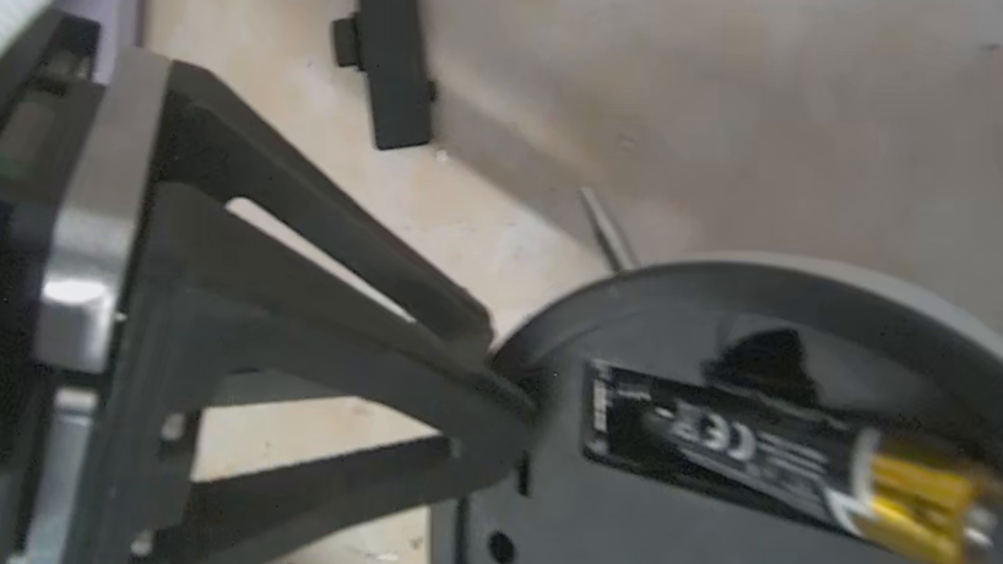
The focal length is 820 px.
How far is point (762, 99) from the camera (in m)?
0.167
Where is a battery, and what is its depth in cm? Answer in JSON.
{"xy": [809, 465], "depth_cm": 11.8}
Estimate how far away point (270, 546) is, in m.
0.130
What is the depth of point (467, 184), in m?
0.213
